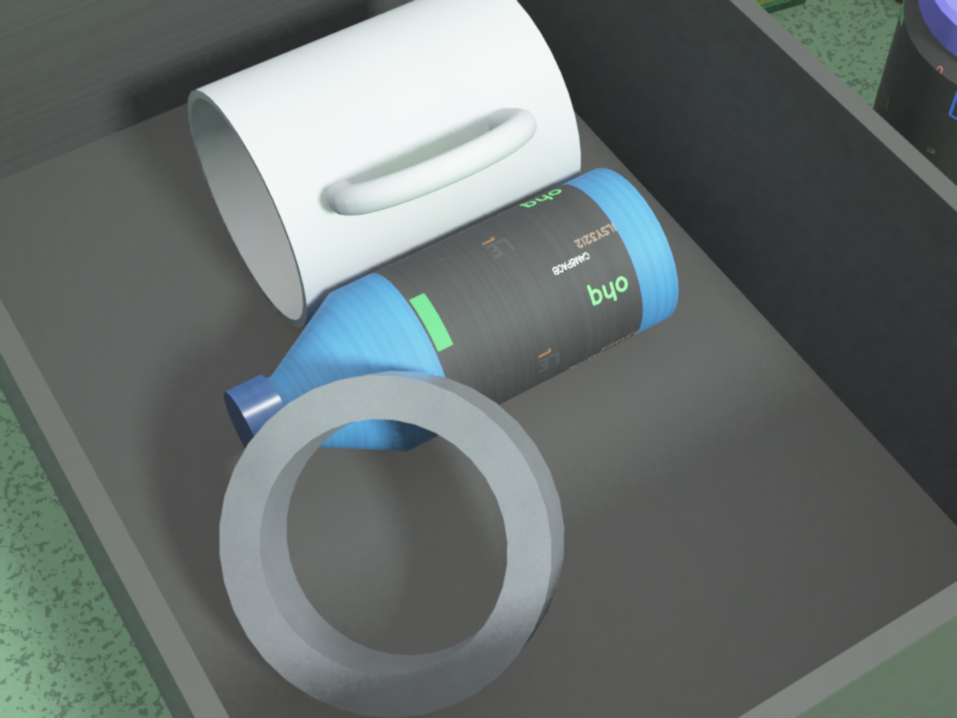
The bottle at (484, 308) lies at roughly 49.2 centimetres from the camera.
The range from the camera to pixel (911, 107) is 53.8 centimetres.
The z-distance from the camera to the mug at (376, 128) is 50.0 centimetres.
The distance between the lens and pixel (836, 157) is 47.5 centimetres.
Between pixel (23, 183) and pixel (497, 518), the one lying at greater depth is pixel (23, 183).
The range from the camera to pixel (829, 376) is 53.7 centimetres.
